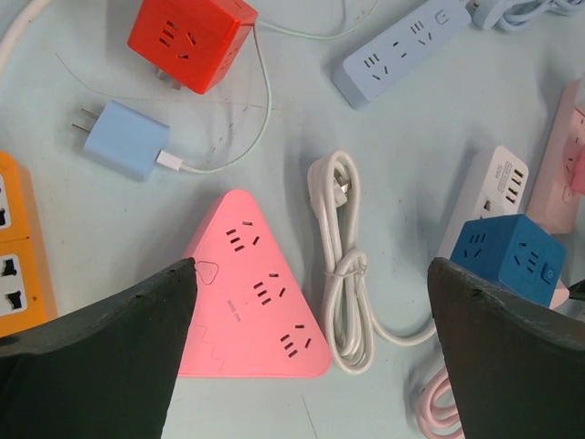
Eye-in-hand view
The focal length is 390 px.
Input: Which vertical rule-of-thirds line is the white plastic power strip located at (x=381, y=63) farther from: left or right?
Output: Left
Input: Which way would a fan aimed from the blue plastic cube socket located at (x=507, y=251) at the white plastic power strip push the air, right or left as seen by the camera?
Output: Left
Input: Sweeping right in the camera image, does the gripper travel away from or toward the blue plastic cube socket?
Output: Toward
